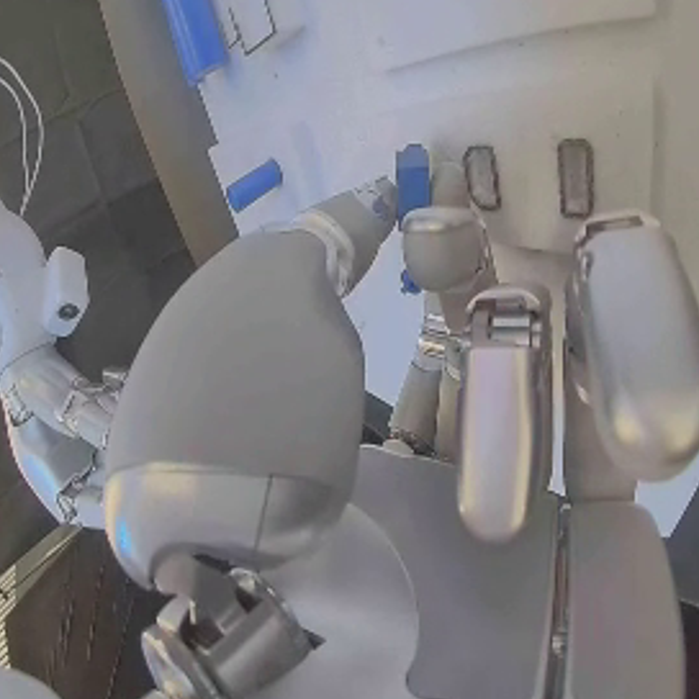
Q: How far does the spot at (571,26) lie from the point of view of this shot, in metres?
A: 0.068
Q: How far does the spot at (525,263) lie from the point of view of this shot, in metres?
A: 0.136
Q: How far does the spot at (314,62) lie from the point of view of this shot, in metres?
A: 0.155
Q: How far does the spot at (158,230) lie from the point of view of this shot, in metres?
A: 1.008
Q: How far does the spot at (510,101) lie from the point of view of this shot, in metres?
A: 0.097
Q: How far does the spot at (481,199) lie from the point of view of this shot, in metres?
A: 0.127
